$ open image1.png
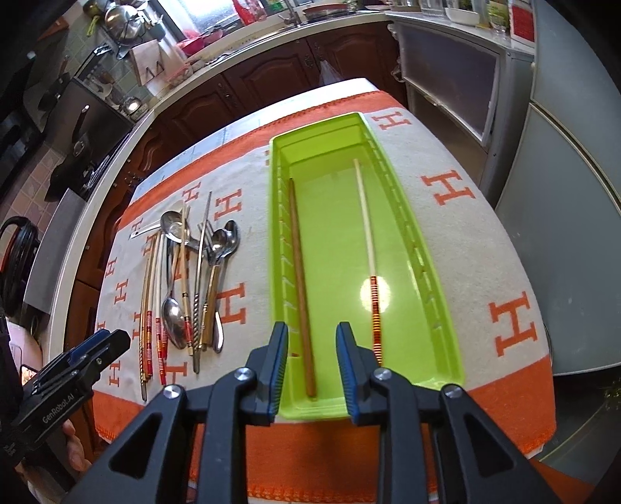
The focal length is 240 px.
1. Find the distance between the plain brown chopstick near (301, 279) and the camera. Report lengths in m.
Around 0.214 meters.
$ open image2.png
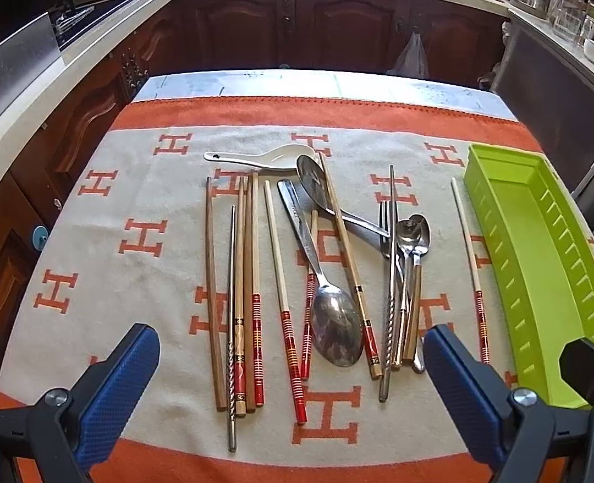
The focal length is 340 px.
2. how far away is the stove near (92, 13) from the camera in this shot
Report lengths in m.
Around 0.563 meters.
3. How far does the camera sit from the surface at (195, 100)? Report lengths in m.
Around 0.456 meters.
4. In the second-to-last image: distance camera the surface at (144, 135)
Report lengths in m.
Around 0.655 meters.
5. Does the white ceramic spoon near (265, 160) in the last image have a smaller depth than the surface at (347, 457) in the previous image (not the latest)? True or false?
False.
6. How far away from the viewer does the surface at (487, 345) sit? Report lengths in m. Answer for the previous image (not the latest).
Around 0.141 meters.
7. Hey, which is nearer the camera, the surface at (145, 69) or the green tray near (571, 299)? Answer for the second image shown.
The green tray near (571, 299).
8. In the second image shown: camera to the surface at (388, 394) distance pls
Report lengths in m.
Around 0.230 meters.
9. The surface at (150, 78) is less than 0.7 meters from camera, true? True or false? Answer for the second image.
True.
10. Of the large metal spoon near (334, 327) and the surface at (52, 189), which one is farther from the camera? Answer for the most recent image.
The surface at (52, 189).
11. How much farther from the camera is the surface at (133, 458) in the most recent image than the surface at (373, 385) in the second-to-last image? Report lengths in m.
0.115 meters.
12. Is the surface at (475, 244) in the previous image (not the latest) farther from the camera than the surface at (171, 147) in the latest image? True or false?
False.
